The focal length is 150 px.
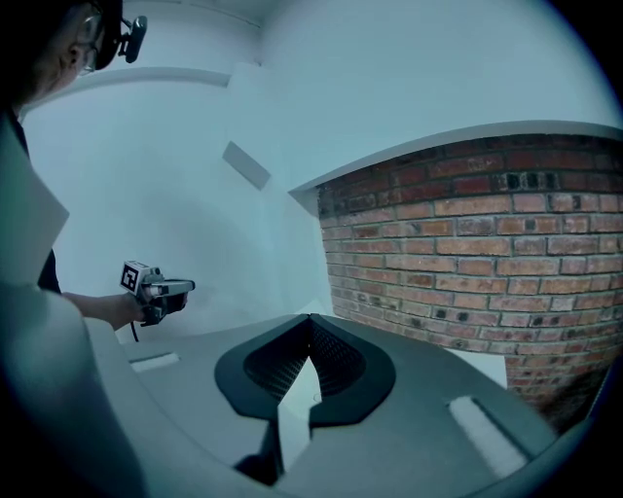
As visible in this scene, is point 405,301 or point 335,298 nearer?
point 405,301

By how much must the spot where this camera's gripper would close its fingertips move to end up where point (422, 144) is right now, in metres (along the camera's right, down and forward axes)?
(0.272, -0.293, 0.160)

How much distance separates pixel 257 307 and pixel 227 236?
36.3 centimetres

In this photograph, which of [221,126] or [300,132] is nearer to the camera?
[300,132]

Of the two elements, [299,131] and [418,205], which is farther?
[299,131]

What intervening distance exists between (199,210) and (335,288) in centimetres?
71.3

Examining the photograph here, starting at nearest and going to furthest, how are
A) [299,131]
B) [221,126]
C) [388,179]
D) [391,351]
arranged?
[391,351], [388,179], [299,131], [221,126]

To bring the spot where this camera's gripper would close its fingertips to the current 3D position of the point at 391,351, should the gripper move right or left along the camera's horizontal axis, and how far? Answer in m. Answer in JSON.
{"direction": "right", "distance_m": 0.046}

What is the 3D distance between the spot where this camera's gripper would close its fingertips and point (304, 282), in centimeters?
57.4

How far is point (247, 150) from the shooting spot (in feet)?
1.591

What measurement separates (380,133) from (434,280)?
18.29 inches

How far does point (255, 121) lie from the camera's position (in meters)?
0.491

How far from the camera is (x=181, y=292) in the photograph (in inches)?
10.37

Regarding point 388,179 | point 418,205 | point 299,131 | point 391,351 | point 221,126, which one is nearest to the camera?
point 391,351

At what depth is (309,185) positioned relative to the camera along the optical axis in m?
0.560

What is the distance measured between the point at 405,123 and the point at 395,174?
193 millimetres

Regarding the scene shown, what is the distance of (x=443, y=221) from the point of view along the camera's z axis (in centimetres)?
34.8

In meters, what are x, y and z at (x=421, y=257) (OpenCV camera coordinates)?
(0.352, 0.047, 0.412)

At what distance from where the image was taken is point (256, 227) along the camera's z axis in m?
0.662

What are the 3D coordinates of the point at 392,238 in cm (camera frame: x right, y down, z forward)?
(27.6, -1.4, 47.5)

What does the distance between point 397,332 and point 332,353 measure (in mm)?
621

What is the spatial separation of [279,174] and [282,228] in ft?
0.755

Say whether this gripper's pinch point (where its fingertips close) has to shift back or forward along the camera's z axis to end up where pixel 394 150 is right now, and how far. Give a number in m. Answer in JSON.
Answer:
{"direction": "forward", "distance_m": 0.201}

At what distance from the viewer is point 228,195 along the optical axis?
1.890 ft

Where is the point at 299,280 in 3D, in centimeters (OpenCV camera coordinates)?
(-6.6, 17.2, 64.7)

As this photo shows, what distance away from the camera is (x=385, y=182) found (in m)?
0.451

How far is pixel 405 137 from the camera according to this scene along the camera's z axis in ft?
0.843
